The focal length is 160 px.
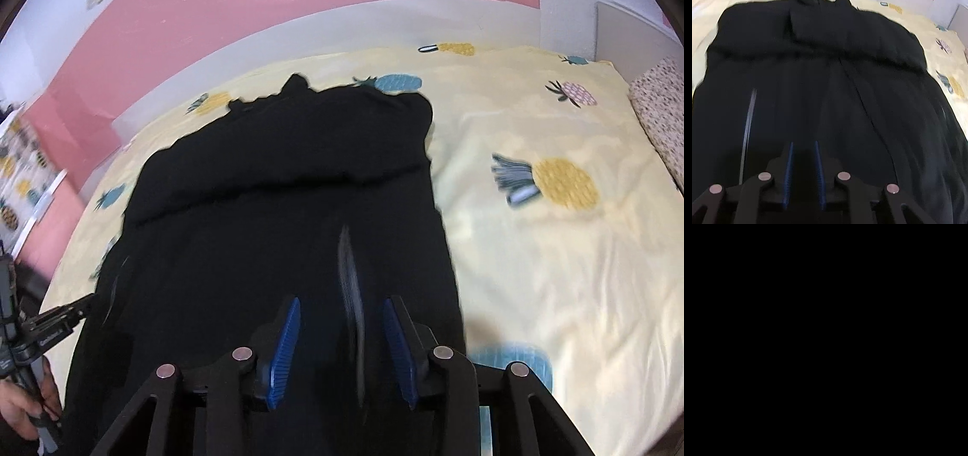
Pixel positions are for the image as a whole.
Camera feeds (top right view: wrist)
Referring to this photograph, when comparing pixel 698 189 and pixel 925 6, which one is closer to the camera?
pixel 698 189

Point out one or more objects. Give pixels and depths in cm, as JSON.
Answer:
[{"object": "garment", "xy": [818, 70], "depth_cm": 23.5}]

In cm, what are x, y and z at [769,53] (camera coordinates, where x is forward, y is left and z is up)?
(22.9, 9.3, 9.2)

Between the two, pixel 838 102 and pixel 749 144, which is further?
pixel 838 102

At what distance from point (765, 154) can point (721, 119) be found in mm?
64

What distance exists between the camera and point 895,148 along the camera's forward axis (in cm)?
17.4

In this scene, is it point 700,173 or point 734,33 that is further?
point 734,33

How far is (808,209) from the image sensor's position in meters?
0.13

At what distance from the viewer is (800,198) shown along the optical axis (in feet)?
0.43

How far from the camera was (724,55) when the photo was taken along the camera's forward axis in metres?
0.21

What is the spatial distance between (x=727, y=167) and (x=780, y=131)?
0.07m

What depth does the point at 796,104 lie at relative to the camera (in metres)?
0.19

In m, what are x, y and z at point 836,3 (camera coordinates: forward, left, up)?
(0.402, -0.031, 0.319)

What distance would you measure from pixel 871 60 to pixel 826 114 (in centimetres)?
17.2

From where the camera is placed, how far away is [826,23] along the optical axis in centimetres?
26.4

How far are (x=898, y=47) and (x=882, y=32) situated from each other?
4.5 centimetres

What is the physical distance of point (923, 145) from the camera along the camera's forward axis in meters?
0.19

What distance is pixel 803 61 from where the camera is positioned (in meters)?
0.24
